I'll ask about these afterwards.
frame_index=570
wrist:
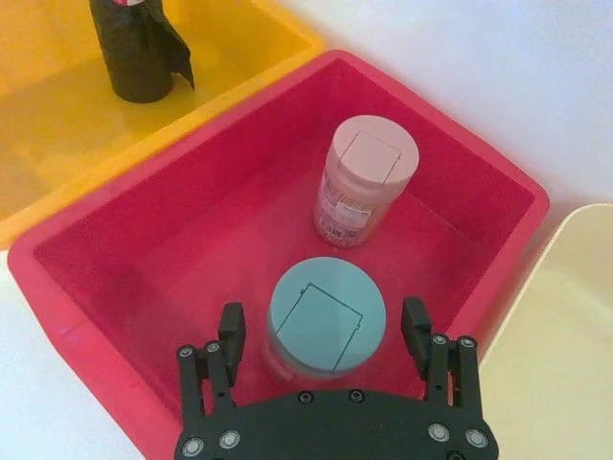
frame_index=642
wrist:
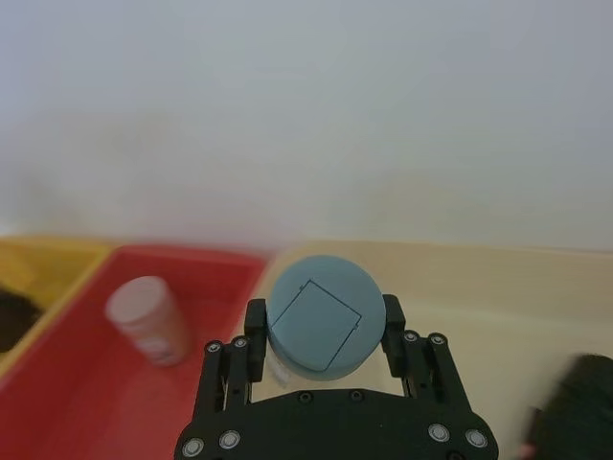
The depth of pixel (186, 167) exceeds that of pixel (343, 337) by 19.4 cm.
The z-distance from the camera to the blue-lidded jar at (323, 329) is 15.2 cm.
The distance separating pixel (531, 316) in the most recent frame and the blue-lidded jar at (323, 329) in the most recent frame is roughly 27.6 cm.
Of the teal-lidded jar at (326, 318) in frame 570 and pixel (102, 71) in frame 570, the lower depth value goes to the teal-lidded jar at (326, 318) in frame 570.
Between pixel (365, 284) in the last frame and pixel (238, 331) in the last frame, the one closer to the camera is pixel (365, 284) in the last frame.
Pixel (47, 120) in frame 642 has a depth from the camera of 34.9 cm.
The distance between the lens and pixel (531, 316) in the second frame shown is 34.1 cm.
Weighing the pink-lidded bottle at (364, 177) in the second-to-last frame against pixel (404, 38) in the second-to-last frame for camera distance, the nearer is the pink-lidded bottle at (364, 177) in the second-to-last frame.
